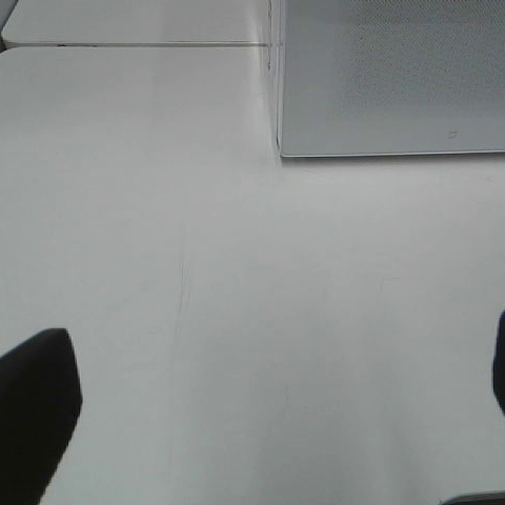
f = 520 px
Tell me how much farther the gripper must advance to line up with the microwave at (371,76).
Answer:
About 37.7 centimeters.
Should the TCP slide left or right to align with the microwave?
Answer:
That's right.
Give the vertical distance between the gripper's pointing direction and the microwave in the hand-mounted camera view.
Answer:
Just 3.6 centimeters up.
